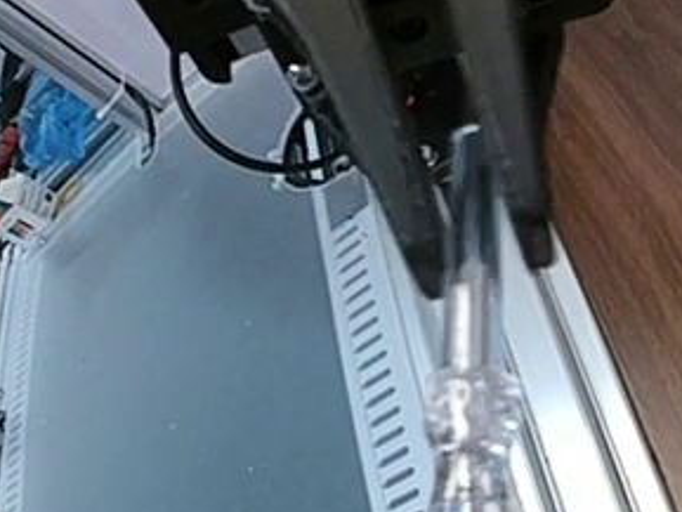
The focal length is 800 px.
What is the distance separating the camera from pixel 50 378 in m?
0.632

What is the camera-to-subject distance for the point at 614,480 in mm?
282

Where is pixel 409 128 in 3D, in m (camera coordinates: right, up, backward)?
(0.009, 0.017, -0.103)

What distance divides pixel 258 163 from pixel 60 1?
26.5 centimetres

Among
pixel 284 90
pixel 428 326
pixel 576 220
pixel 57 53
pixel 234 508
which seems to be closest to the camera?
pixel 576 220

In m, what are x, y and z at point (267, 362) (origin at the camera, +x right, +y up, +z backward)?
(-0.042, -0.059, -0.449)

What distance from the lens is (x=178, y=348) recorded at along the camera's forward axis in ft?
1.703

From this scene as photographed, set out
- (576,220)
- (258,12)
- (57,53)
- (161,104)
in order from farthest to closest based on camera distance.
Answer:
(161,104), (57,53), (576,220), (258,12)

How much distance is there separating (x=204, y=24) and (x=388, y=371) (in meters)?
0.254

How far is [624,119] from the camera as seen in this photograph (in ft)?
1.199

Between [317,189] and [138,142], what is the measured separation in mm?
290

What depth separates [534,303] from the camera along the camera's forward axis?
13.71 inches

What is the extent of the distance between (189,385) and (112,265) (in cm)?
19.4

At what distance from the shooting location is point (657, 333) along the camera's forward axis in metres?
0.301

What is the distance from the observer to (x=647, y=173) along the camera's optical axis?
0.341 meters

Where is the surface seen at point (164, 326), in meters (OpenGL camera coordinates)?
(-0.122, -0.047, -0.543)

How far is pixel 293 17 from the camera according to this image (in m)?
0.109

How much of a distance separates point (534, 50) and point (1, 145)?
1.168 meters

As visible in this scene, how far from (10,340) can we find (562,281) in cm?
57.3

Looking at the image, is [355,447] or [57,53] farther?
[57,53]

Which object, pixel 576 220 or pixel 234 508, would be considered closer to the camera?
pixel 576 220

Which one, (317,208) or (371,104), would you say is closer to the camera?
(371,104)

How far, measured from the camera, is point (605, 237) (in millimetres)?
341
